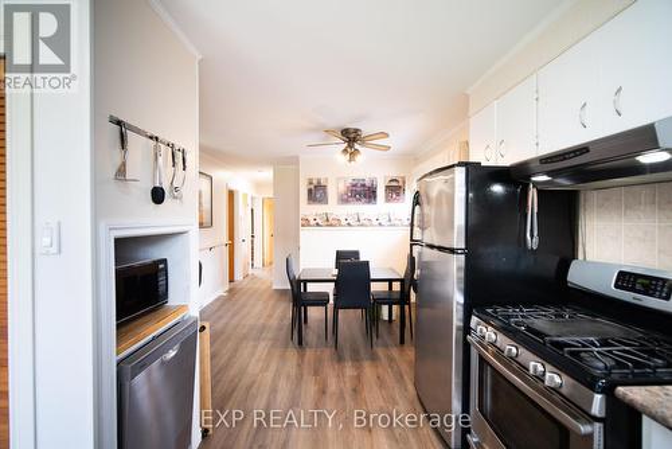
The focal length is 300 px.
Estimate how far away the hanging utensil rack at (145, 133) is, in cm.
131.5
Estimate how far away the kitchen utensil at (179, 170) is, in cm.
163.2
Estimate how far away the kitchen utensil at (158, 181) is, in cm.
143.5
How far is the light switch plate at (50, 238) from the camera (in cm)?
99.5
